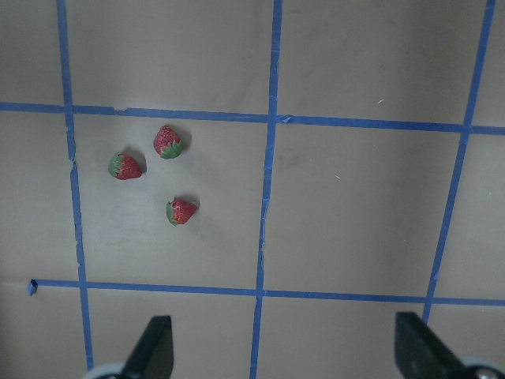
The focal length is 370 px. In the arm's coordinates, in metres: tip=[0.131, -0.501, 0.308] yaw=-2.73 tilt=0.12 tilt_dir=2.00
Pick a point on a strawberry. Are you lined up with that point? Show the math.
Strawberry: pixel (167, 141)
Where the gripper would land: (264, 183)
Offset right in the image: about -0.111 m
Offset up in the image: about 0.057 m
Image right, in the arm's axes = (cos(yaw), sin(yaw)) = (cos(-2.73), sin(-2.73)) = (-0.916, -0.400)
Image up, in the arm's axes = (-sin(yaw), cos(yaw)) = (0.400, -0.916)
Move = offset right * image right + offset up * image up = -0.111 * (-0.916, -0.400) + 0.057 * (0.400, -0.916) = (0.124, -0.008) m
Target = tip + move = (0.131, -0.501) + (0.124, -0.008) = (0.255, -0.509) m
Length of the move = sqrt(0.124^2 + (-0.008)^2) = 0.124 m
Lined up (within 0.02 m)? 0.124 >= 0.02, so no
